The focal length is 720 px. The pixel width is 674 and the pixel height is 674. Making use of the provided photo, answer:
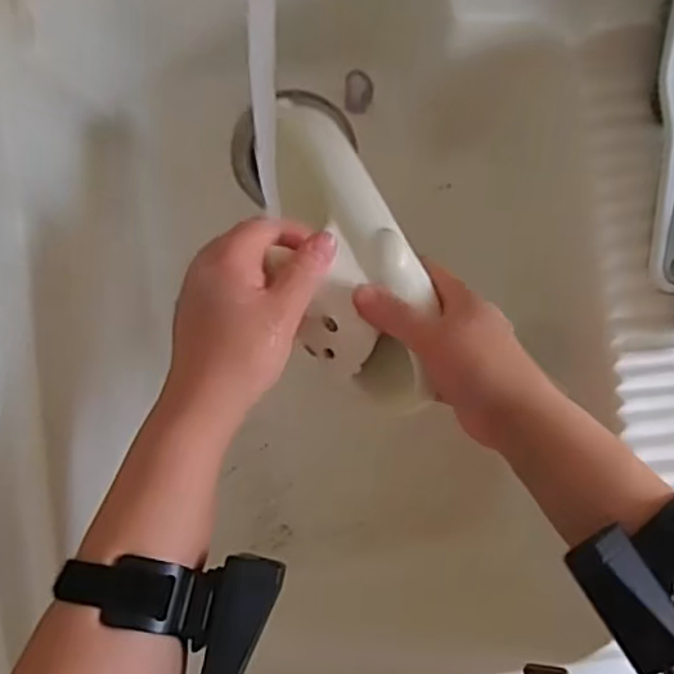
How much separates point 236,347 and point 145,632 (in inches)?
6.19

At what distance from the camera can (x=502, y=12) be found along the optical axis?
0.477 meters

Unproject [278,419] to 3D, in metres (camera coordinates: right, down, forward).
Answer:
(-0.052, 0.083, 0.684)

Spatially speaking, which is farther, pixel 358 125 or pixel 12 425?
pixel 358 125

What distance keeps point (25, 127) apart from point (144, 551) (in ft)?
0.933

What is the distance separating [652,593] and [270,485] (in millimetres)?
424

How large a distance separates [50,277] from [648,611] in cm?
40.6

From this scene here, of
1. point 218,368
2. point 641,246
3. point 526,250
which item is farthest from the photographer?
point 526,250

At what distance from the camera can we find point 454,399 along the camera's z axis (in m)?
0.412

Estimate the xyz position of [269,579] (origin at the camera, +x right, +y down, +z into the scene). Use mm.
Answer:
(-36, 137, 392)

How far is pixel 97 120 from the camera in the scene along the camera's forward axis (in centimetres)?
56.3

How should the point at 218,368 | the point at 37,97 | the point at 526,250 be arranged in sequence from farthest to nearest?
the point at 526,250 → the point at 37,97 → the point at 218,368

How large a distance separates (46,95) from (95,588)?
323mm

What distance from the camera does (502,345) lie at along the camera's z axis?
0.400 m

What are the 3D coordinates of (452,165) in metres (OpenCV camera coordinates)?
(0.110, -0.153, 0.680)

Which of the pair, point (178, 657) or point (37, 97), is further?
point (37, 97)

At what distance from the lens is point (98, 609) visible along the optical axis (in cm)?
35.5

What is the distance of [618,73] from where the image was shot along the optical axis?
1.547 ft

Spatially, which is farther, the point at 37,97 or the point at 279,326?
the point at 37,97

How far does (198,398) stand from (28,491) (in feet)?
0.452

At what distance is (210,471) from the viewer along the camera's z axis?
40.5cm

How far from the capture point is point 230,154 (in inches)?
27.73

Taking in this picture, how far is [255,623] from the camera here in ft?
1.271
